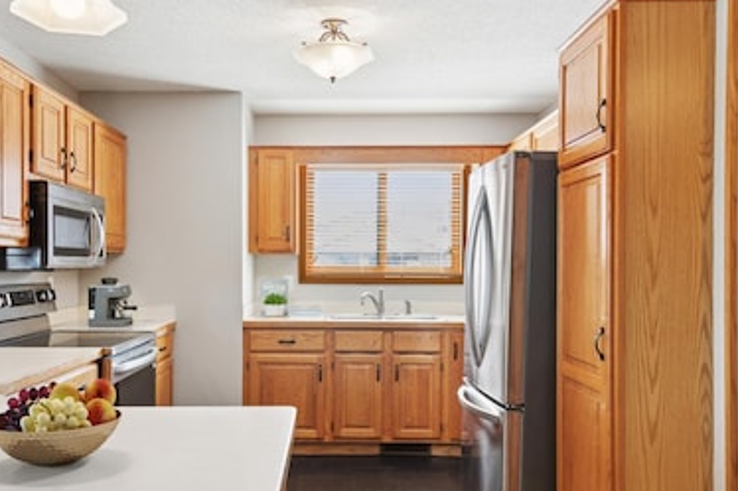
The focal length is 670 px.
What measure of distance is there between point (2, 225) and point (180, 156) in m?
1.74

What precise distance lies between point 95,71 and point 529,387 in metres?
3.08

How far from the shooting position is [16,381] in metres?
2.11

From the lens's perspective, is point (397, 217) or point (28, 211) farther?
point (397, 217)

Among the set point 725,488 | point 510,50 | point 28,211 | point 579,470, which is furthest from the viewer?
point 510,50

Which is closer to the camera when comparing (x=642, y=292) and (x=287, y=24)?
(x=642, y=292)

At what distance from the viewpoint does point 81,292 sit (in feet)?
14.3

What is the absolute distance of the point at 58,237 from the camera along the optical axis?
3.19 m

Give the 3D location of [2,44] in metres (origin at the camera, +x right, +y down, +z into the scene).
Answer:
(-1.87, -1.02, 3.37)

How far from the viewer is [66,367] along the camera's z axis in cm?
252

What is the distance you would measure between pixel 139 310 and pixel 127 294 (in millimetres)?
386

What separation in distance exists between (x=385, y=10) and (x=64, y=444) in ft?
8.19

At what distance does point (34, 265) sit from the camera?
312 centimetres

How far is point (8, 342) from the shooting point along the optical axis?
3159mm

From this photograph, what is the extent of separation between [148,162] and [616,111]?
318cm

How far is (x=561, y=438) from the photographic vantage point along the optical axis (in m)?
2.57

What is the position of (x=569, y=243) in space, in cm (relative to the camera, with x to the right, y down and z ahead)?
(74, 0, 251)

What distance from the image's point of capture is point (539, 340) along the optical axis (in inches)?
105

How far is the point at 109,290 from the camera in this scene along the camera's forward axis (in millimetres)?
3890

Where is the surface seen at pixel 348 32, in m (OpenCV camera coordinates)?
(-0.11, -1.05, 3.36)

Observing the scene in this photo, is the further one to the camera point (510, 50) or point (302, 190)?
point (302, 190)

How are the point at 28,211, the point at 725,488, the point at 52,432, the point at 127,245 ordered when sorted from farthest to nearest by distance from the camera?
the point at 127,245 → the point at 28,211 → the point at 725,488 → the point at 52,432

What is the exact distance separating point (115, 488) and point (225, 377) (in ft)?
10.7
